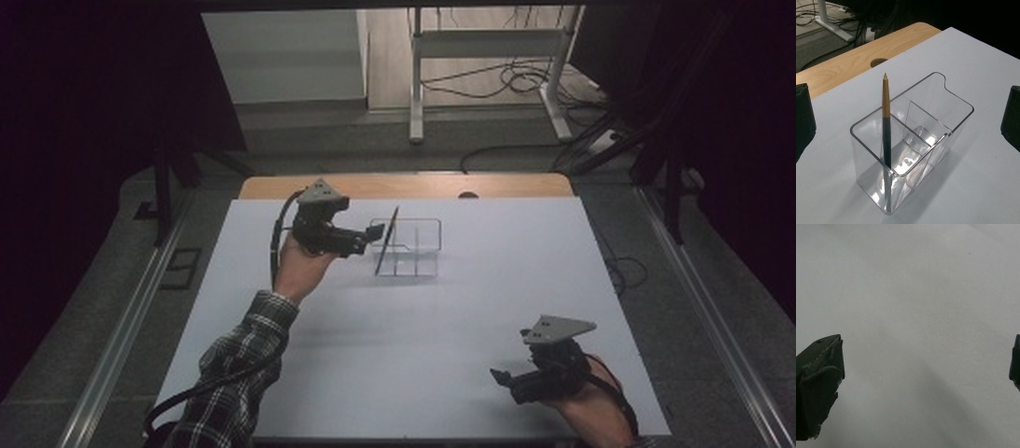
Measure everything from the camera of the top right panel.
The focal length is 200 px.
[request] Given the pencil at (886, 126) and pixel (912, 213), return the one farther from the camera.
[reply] pixel (912, 213)
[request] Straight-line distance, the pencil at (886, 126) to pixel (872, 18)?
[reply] 1759 mm
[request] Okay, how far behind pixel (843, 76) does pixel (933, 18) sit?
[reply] The gap is 890 mm.
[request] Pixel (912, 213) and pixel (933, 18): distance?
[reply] Somewhere around 1281 mm.
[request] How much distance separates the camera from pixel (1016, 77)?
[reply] The camera is 436 mm from pixel (1016, 77).
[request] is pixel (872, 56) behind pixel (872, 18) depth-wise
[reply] no
